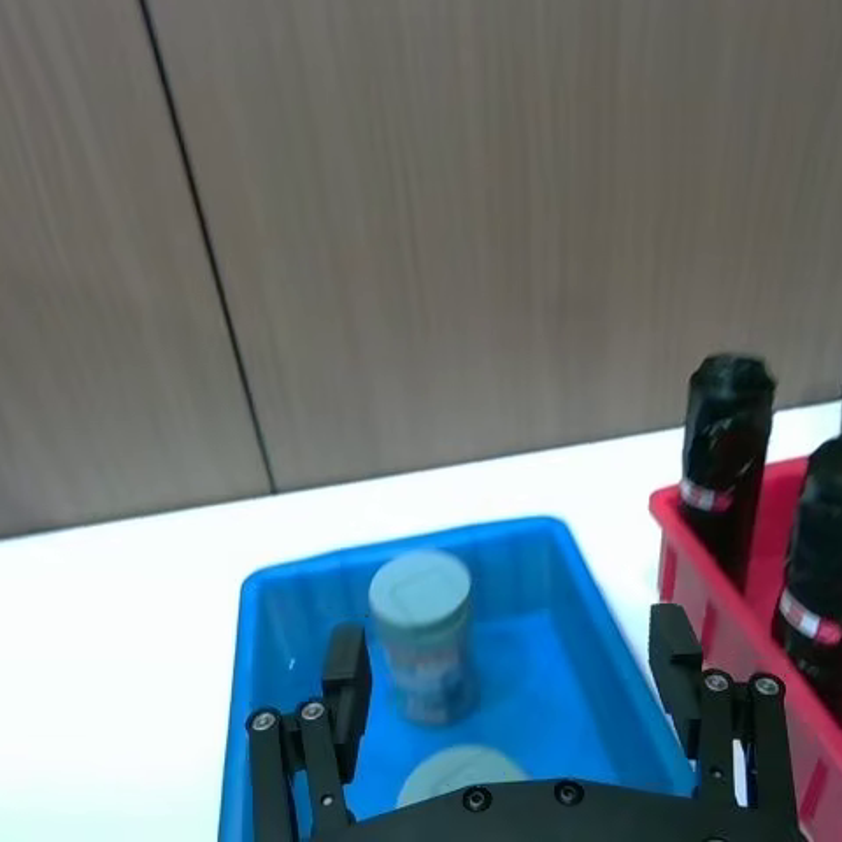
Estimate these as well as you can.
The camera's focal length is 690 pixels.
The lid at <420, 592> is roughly 46 mm across.
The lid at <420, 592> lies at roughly 319 mm from the camera.
